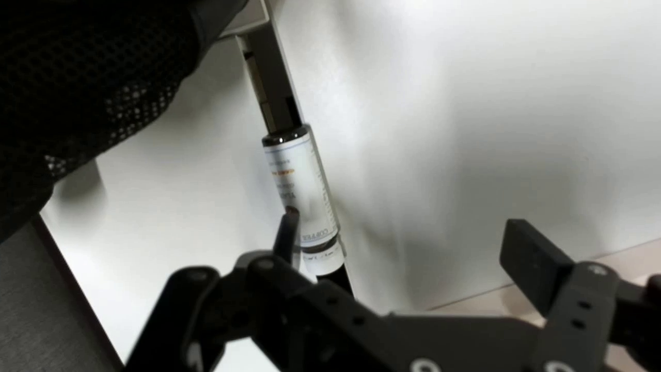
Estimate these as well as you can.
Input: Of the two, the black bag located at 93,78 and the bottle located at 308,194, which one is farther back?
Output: the bottle
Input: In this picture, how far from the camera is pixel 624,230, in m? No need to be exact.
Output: 0.19 meters
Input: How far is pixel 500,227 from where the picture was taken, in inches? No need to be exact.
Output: 8 inches
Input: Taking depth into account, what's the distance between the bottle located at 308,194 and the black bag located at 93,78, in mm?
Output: 105 millimeters
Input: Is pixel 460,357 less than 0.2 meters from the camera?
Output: yes
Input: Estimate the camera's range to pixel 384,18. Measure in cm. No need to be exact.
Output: 17 centimeters
